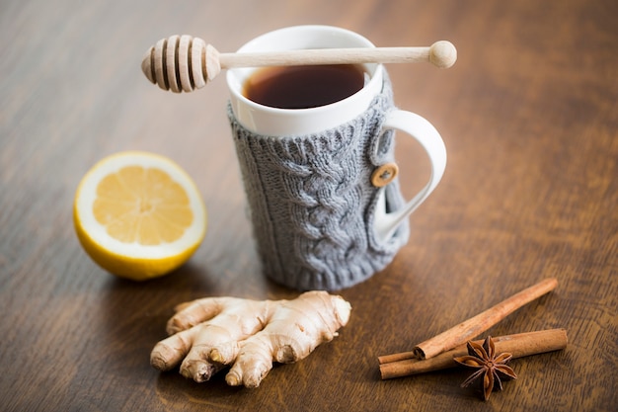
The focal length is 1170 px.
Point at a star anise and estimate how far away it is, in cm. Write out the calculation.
Pixel: (487, 366)
Edge pixels: (467, 345), (502, 389)
Span in pixels = √((502 − 467)² + (389 − 345)²) = 56 px
Physical span ≈ 2.7 cm
Distance = focal length × physical span ÷ span in pixels = 1170 × 2.7 ÷ 56 = 56.4 cm
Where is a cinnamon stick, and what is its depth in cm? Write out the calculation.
Pixel: (501, 343)
Edge pixels: (380, 372), (566, 335)
Span in pixels = √((566 − 380)² + (372 − 335)²) = 190 px
Physical span ≈ 9.4 cm
Distance = focal length × physical span ÷ span in pixels = 1170 × 9.4 ÷ 190 = 57.9 cm
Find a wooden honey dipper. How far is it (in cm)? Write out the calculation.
Pixel: (206, 61)
Edge pixels: (141, 64), (455, 52)
Span in pixels = √((455 − 141)² + (64 − 52)²) = 314 px
Physical span ≈ 15.2 cm
Distance = focal length × physical span ÷ span in pixels = 1170 × 15.2 ÷ 314 = 56.6 cm
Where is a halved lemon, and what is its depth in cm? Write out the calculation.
Pixel: (138, 214)
Edge pixels: (78, 187), (200, 242)
Span in pixels = √((200 − 78)² + (242 − 187)²) = 134 px
Physical span ≈ 7.4 cm
Distance = focal length × physical span ÷ span in pixels = 1170 × 7.4 ÷ 134 = 64.6 cm
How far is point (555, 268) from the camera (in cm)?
62.4
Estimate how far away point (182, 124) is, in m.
0.741
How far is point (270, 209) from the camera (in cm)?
61.1
